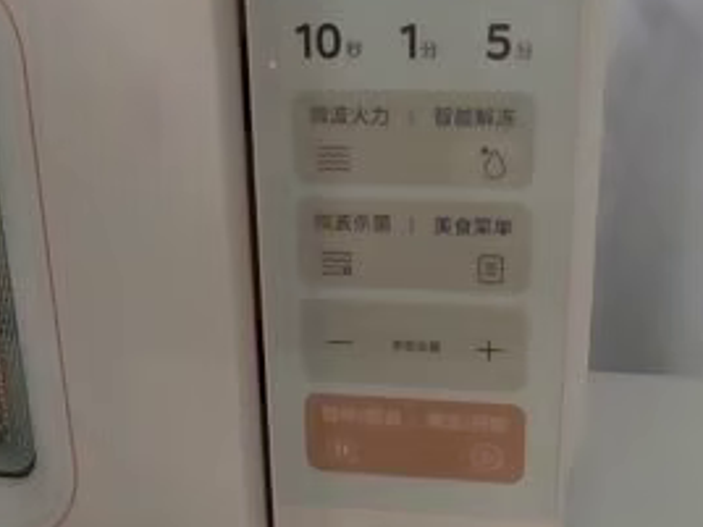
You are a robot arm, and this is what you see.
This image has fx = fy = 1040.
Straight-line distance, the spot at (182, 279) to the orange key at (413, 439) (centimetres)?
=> roughly 7.4 cm
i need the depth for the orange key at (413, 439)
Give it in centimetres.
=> roughly 27.1 cm
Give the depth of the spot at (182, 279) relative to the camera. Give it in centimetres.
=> roughly 27.4 cm
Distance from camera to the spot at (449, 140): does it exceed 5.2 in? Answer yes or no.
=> yes
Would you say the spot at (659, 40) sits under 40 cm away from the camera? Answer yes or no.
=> no
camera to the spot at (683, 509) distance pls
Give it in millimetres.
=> roughly 402 mm
